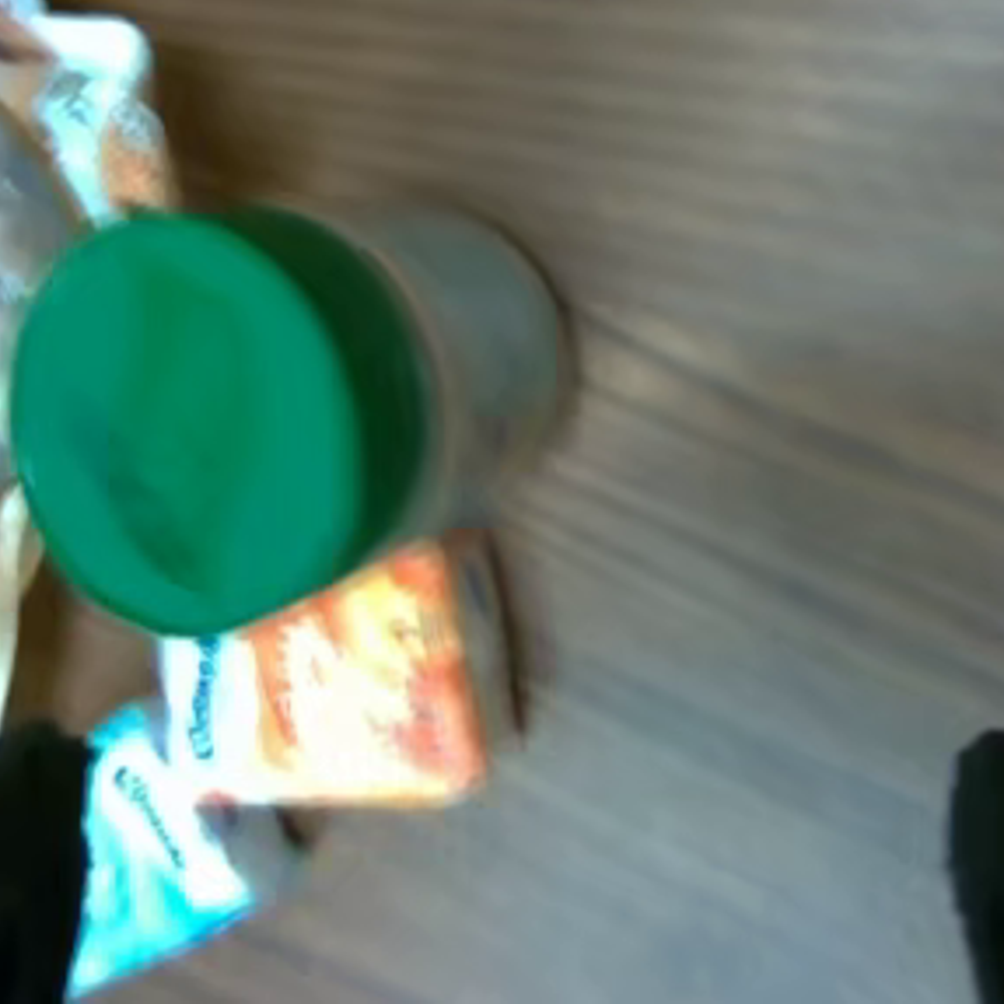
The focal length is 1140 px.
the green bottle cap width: 6.7 cm
